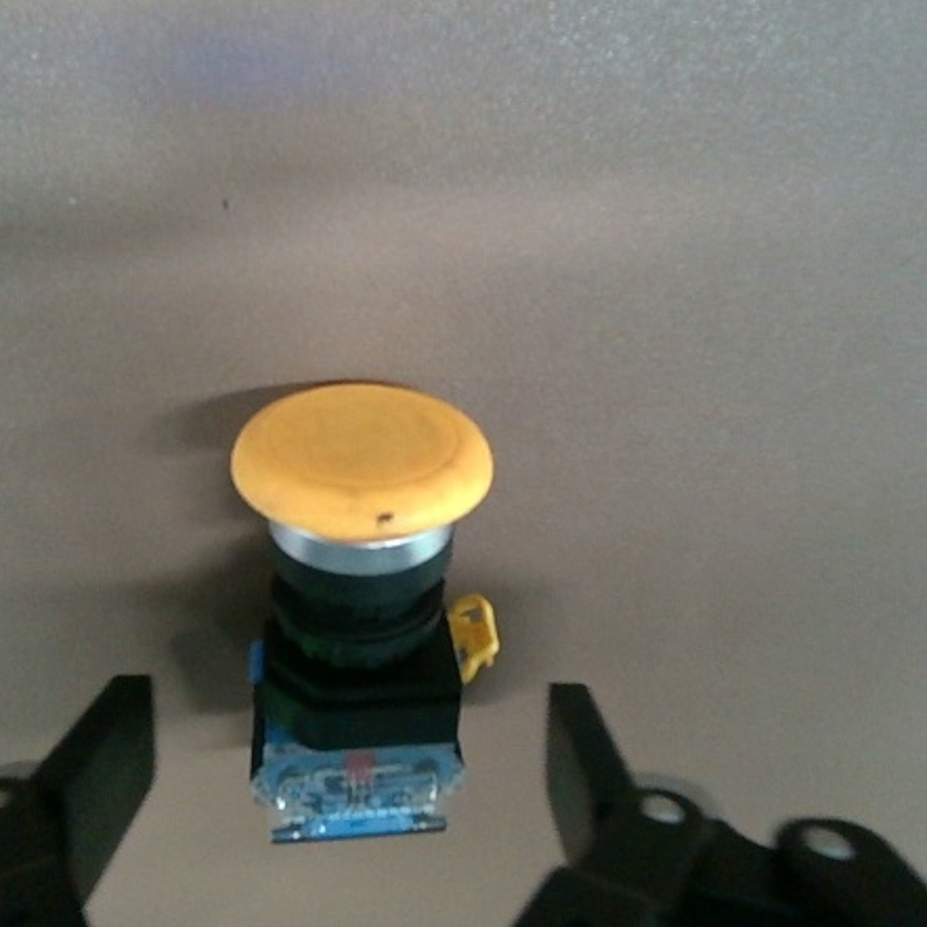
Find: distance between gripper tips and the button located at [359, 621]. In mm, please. Approximately 50 mm
